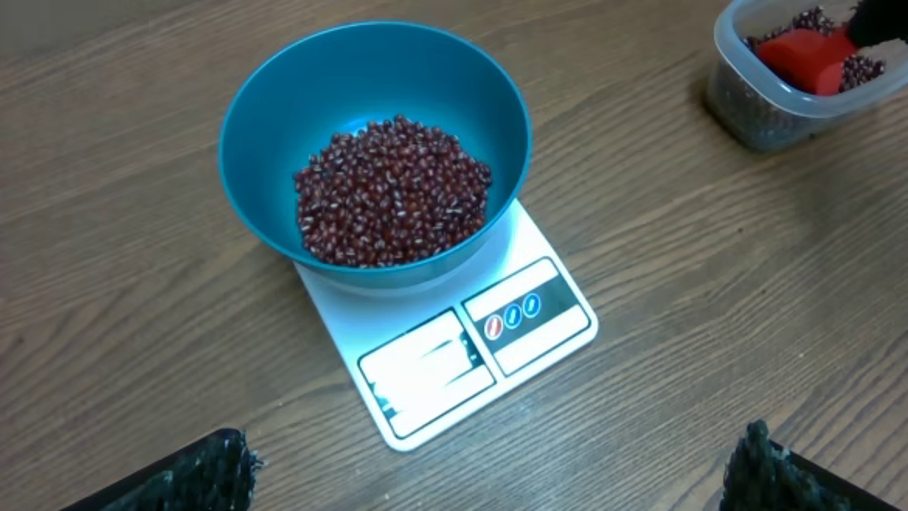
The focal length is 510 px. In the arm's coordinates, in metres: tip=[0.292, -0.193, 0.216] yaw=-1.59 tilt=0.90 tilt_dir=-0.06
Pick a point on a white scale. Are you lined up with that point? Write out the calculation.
White scale: pixel (446, 340)
Where the gripper would land if it went straight down: (474, 499)
Gap right in the image ≈ -0.021 m
Gap up in the image ≈ 0.090 m
Image right, in the arm's axes = (cos(yaw), sin(yaw)) = (cos(-1.59), sin(-1.59)) = (-0.019, -1.000)
Image up, in the arm's axes = (-sin(yaw), cos(yaw)) = (1.000, -0.019)
Move = gap right × image right + gap up × image up = -0.021 × (-0.019, -1.000) + 0.090 × (1.000, -0.019) = (0.090, 0.019) m
Goal = tip + move = (0.292, -0.193) + (0.090, 0.019) = (0.382, -0.174) m
Length of the move = √(0.090² + 0.019²) = 0.092 m
Lined up (within 0.02 m)? 0.092 ≥ 0.02, so no
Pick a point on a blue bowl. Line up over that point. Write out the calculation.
Blue bowl: pixel (374, 70)
Where the gripper would land if it went straight down: (474, 499)
Gap right in the image ≈ -0.074 m
Gap up in the image ≈ 0.252 m
Image right, in the arm's axes = (cos(yaw), sin(yaw)) = (cos(-1.59), sin(-1.59)) = (-0.019, -1.000)
Image up, in the arm's axes = (-sin(yaw), cos(yaw)) = (1.000, -0.019)
Move = gap right × image right + gap up × image up = -0.074 × (-0.019, -1.000) + 0.252 × (1.000, -0.019) = (0.253, 0.069) m
Goal = tip + move = (0.292, -0.193) + (0.253, 0.069) = (0.545, -0.124) m
Length of the move = √(0.253² + 0.069²) = 0.262 m
Lined up to begin with (within 0.02 m)? 0.262 ≥ 0.02, so no
